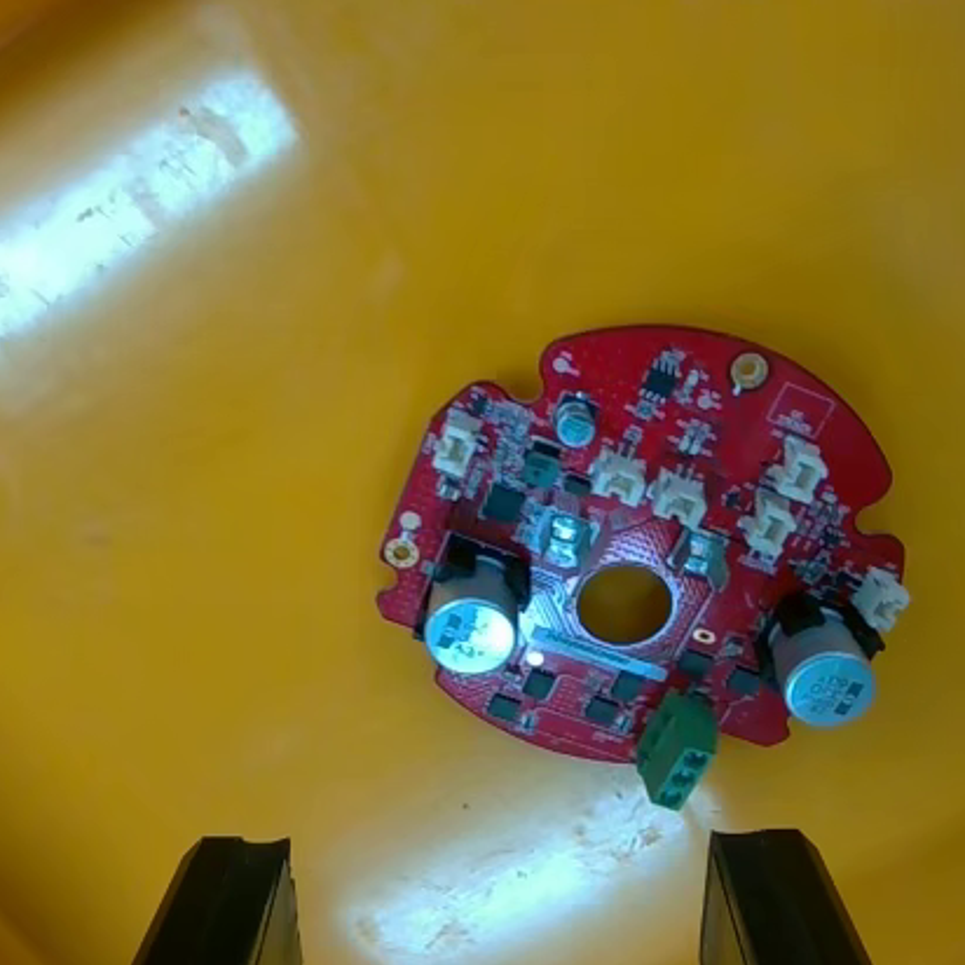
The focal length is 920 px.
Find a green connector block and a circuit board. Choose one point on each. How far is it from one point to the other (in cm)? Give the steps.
Green connector block: at (675, 748), depth ≈ 17.0 cm
Circuit board: at (731, 478), depth ≈ 16.0 cm
Difference in the image plane ≈ 5.1 cm
Depth difference = 17.0 − 16.0 = 1.0 cm
Distance = √(difference in the image plane² + depth difference²) = √(5.1² + 1.0²) = 5.2 cm
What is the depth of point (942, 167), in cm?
16.0
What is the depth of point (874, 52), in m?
0.155
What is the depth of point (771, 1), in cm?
15.2
